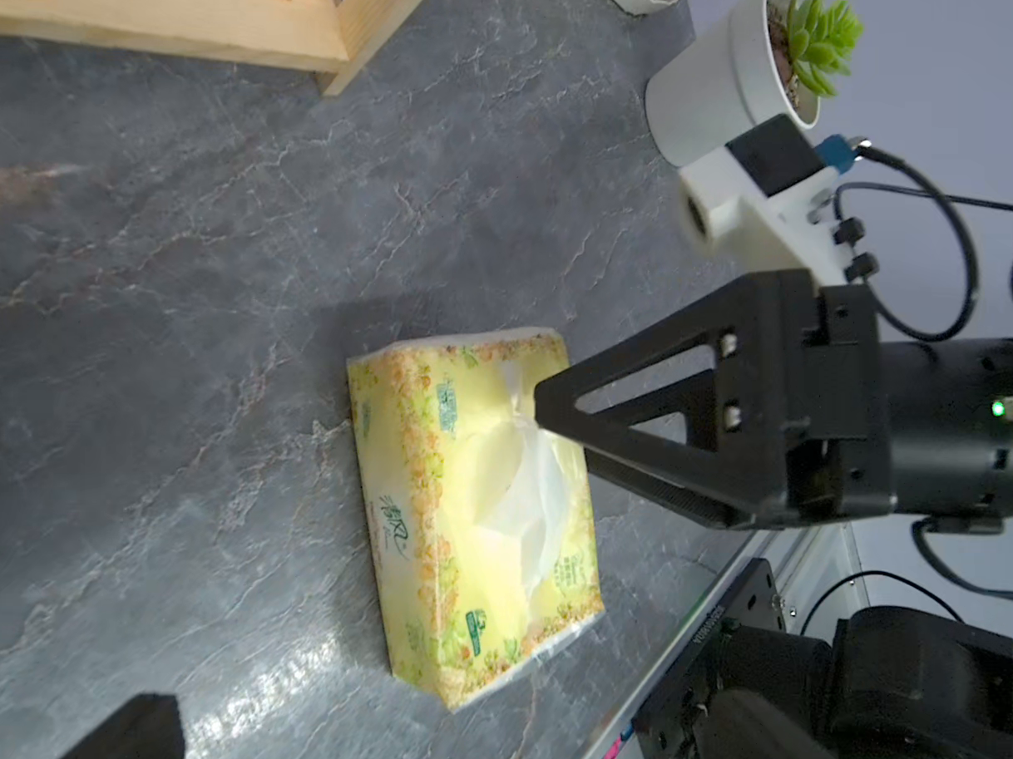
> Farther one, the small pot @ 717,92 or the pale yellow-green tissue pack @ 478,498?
The small pot
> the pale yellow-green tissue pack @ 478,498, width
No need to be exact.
~10 centimeters
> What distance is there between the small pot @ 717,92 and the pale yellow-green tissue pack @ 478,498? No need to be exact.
~32 centimeters
